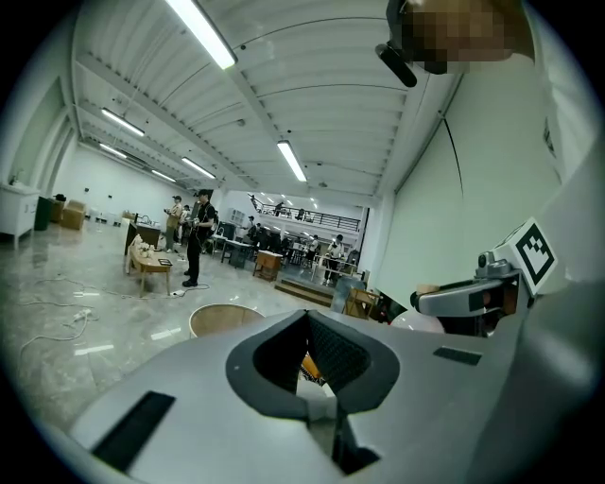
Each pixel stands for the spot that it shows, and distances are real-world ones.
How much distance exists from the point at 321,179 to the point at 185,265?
3.876 meters

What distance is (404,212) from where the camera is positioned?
180.2 cm

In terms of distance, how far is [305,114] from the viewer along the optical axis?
1.591 m

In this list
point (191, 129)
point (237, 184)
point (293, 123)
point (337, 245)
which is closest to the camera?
point (293, 123)

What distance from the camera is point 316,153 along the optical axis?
7.882ft

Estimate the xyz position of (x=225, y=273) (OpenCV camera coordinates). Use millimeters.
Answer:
(-1941, 834, 3244)

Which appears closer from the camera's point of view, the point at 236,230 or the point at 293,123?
the point at 293,123

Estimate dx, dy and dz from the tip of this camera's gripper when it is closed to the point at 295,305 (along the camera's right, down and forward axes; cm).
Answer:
(-16.3, 119.1, 244.7)

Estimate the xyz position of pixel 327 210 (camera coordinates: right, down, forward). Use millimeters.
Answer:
(912, -1141, 5326)

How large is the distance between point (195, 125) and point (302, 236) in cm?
462.4

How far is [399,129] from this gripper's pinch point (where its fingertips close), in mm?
2205

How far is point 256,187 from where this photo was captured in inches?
176.24

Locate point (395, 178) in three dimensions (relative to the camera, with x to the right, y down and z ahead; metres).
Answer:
(1.506, -1.018, 1.997)

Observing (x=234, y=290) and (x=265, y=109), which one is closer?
(x=265, y=109)

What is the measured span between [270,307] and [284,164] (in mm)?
2992

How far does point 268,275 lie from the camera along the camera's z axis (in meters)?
3.834

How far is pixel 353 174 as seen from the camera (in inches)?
108.72

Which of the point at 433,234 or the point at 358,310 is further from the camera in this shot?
the point at 358,310

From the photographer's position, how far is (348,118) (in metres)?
1.494

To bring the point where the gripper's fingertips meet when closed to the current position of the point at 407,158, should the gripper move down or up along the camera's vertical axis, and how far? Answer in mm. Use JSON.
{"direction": "up", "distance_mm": 1134}

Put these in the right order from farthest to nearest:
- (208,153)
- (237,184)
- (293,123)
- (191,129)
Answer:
(237,184) → (208,153) → (191,129) → (293,123)

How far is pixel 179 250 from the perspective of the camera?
3641mm

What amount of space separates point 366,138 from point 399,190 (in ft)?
3.499

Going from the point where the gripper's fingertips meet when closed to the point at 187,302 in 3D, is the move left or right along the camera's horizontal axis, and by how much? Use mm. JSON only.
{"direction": "left", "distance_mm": 1536}

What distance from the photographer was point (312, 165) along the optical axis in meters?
2.839

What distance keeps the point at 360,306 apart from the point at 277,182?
3908mm

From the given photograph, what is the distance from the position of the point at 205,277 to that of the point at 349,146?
3.629 m
